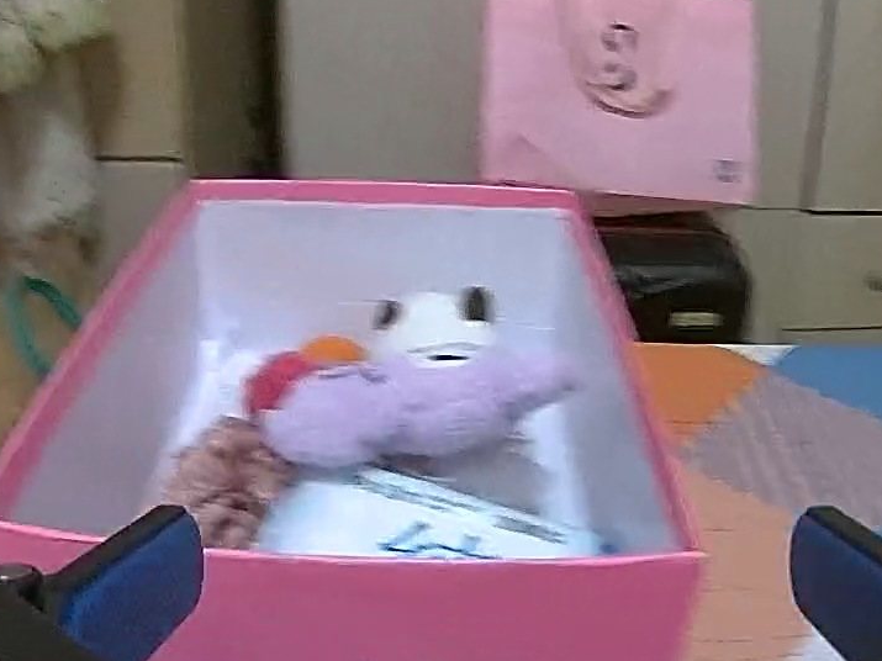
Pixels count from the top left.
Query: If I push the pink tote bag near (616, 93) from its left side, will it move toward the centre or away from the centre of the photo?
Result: away from the centre
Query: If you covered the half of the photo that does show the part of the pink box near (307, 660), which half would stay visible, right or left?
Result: right
